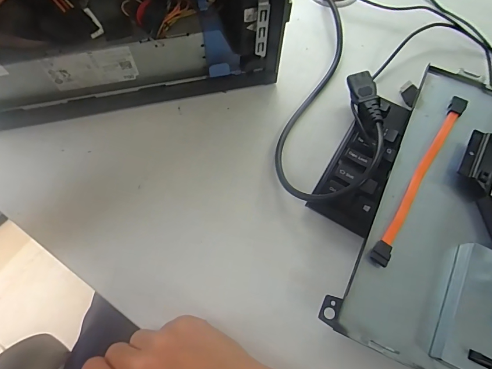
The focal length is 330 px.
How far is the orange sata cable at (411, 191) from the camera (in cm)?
29.0
